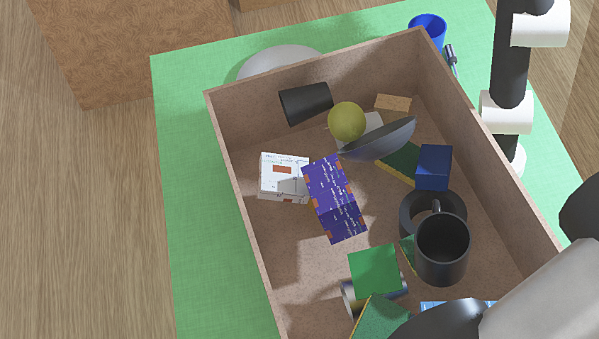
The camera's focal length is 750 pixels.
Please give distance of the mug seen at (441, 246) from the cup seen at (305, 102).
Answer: 1.1 feet
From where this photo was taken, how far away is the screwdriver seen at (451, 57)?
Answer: 4.8 feet
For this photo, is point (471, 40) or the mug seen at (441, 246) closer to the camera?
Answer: the mug seen at (441, 246)
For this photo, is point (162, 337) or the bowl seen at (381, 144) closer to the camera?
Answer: the bowl seen at (381, 144)
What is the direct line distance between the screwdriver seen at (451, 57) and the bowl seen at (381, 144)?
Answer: 1.2 feet
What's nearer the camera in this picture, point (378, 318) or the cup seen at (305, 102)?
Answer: point (378, 318)
